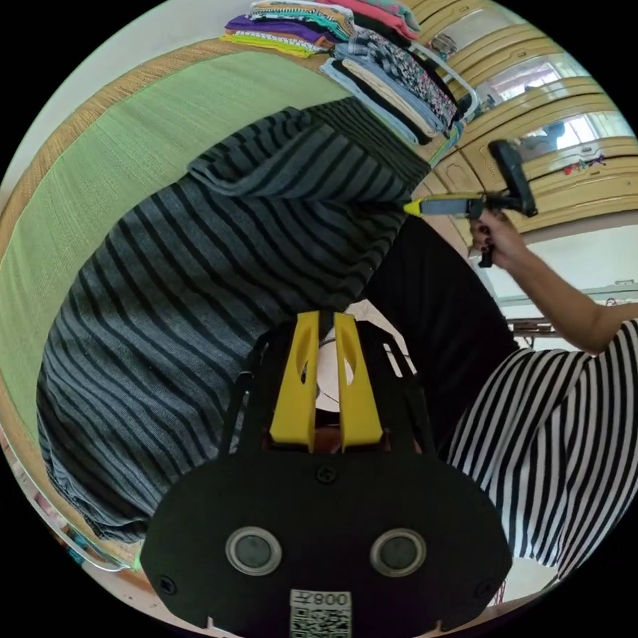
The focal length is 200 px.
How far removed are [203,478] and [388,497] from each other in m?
0.053

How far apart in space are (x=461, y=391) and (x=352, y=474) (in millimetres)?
289

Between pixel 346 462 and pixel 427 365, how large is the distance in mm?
291

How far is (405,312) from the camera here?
0.967ft

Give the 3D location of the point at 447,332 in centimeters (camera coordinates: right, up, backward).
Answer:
(19.3, -1.9, -26.6)

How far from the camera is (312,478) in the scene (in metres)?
0.045

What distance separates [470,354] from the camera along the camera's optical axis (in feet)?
0.805

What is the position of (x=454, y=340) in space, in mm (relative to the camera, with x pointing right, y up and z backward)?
(204, -31, -261)

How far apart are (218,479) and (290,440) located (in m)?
0.027

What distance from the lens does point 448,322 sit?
0.871ft

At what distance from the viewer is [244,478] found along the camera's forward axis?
0.044 metres

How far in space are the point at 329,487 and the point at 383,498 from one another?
15 mm

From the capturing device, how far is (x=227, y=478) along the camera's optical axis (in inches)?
1.69

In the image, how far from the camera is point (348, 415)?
0.223 feet

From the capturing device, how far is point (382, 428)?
6.3 cm

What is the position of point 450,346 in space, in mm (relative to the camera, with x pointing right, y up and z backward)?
(199, -41, -262)

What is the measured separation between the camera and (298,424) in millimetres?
65
